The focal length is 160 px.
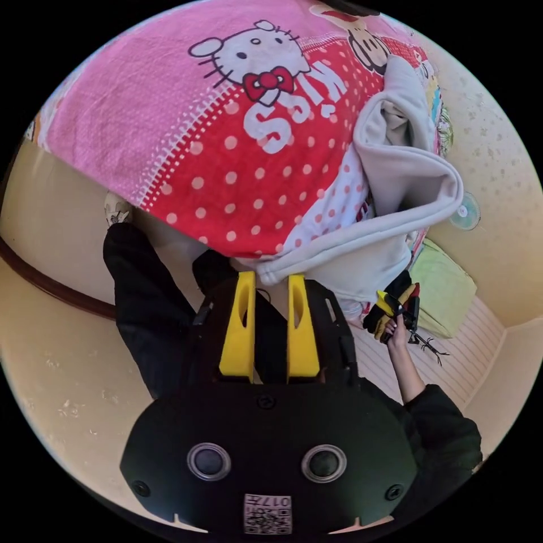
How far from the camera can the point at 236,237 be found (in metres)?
0.114

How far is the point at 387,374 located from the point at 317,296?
2.498 metres

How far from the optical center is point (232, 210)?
9.9 cm

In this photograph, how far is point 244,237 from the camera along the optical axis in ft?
0.382

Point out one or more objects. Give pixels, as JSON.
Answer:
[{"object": "shirt", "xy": [395, 186]}]

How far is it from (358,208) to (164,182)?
18.2 centimetres

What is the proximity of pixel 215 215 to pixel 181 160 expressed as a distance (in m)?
0.042

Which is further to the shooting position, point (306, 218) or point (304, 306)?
point (306, 218)

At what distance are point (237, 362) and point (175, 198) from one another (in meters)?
0.098

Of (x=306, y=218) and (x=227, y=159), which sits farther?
(x=306, y=218)

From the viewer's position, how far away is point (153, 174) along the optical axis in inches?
2.50

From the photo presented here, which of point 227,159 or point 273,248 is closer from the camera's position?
point 227,159

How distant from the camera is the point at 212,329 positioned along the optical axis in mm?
77

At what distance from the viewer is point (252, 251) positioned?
12.6 cm

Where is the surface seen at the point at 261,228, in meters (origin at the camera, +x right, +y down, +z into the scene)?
(-0.010, -0.037, 0.118)

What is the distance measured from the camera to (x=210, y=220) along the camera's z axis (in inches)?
3.91

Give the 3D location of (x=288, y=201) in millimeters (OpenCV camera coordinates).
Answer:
(10, -56, 110)

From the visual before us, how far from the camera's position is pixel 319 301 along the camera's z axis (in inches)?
3.74
